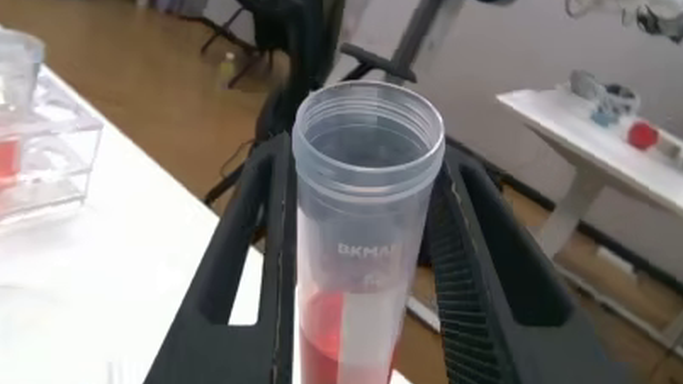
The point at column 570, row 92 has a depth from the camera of 6.5 feet.
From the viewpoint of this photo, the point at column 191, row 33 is 10.1 feet away.
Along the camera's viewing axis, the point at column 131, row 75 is 7.6 feet out.
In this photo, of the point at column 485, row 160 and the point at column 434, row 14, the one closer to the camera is the point at column 434, row 14.
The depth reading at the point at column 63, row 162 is 1.4 feet.
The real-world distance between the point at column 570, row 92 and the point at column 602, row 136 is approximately 1.6 feet.
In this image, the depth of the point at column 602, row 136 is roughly 5.0 feet.
